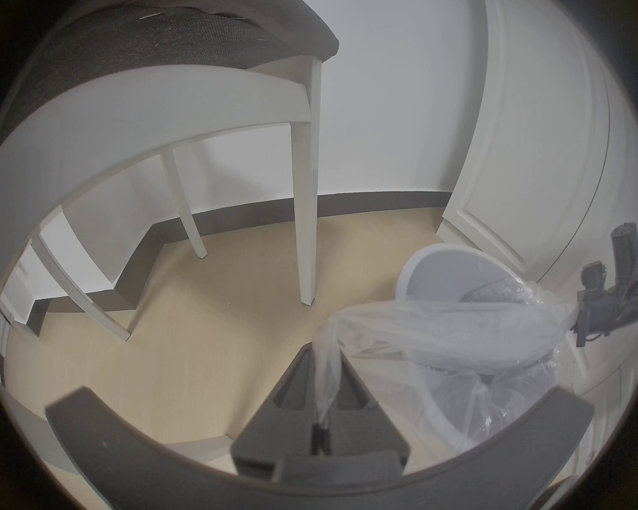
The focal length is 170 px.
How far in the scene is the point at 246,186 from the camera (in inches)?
19.93

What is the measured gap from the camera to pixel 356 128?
47.2 cm

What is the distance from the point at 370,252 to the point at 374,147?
37.5cm

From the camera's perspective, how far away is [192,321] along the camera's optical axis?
335 mm

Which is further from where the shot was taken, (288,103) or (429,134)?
(429,134)

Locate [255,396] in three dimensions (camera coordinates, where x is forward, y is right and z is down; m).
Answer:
(0.244, -0.114, 0.252)

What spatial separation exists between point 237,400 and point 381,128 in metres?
0.83

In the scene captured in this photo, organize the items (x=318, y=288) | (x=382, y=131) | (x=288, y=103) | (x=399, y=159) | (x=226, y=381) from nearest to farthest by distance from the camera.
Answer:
(x=288, y=103) < (x=226, y=381) < (x=318, y=288) < (x=382, y=131) < (x=399, y=159)

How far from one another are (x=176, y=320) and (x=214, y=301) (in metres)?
0.11

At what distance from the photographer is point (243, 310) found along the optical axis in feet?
1.21

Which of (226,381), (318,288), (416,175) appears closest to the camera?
(226,381)

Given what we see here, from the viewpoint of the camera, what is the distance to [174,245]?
520 mm

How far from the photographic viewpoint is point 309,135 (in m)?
0.16

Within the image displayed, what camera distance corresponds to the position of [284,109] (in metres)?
0.11

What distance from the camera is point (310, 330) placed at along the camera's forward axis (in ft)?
1.14

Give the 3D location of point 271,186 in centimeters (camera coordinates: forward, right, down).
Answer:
(53.5, -15.7, -22.9)

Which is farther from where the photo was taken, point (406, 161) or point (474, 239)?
point (406, 161)

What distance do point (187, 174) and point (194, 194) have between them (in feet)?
0.23

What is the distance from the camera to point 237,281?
430 millimetres

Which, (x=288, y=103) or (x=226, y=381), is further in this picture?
(x=226, y=381)

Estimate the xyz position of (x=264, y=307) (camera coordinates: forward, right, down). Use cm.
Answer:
(38.0, -12.6, 11.9)

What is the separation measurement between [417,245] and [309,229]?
48.5 centimetres

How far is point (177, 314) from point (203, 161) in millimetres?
431
